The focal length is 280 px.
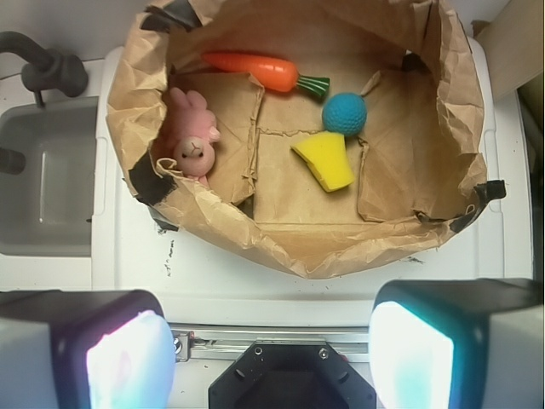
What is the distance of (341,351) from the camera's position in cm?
26.0

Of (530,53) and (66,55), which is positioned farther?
(66,55)

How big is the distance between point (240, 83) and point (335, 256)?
207mm

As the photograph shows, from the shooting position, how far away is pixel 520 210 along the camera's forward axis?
262 millimetres

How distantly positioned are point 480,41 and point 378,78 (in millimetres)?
134

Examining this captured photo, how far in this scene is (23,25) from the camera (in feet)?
0.842

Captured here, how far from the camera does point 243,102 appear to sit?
281 mm

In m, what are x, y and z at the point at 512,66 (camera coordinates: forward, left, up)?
(0.231, -0.235, 0.132)

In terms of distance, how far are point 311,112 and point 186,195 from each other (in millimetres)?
179

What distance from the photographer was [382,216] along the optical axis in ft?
0.866

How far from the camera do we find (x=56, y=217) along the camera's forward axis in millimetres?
320

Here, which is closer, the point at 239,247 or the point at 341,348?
the point at 239,247

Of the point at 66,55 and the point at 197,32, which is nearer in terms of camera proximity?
the point at 197,32

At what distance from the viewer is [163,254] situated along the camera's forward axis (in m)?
0.284

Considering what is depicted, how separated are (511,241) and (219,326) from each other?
306 mm

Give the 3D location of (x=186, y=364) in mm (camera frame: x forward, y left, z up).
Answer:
(284, 75, -161)

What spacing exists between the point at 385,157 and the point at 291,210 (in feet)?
0.346

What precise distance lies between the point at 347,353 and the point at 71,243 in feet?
1.037

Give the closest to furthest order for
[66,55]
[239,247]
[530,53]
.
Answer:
[239,247]
[530,53]
[66,55]

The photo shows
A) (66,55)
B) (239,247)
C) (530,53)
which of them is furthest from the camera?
(66,55)

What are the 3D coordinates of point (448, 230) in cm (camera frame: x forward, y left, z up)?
(14.5, -10.1, -1.2)

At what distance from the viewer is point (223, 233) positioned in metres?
0.157

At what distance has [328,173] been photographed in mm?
250
